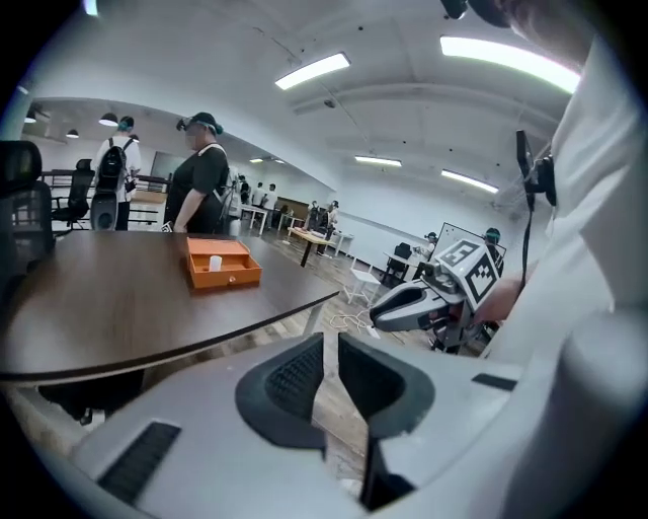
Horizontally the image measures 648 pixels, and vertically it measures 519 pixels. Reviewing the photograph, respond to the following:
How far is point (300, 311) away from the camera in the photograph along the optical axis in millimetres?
547

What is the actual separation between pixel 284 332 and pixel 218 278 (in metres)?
1.09

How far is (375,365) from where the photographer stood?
0.07 metres

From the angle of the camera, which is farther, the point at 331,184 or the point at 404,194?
the point at 331,184

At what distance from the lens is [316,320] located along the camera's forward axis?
2.607 ft

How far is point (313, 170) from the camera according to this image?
4.42m

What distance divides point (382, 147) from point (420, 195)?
6.425 ft

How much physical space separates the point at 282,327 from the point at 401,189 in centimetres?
526.7

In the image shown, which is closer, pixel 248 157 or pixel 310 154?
pixel 310 154

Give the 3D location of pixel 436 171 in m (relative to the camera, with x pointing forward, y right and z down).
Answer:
(3.464, 3.172, -2.535)

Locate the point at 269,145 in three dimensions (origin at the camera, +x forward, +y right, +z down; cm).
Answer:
(305.7, -134.6, -276.0)

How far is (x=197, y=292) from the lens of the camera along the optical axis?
15.12 inches

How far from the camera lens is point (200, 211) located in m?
0.87

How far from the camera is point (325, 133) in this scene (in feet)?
11.88

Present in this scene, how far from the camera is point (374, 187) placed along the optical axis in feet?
16.39

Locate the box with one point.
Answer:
(223,266)

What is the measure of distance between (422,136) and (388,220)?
276.8cm

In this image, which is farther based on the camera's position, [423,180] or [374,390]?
[423,180]
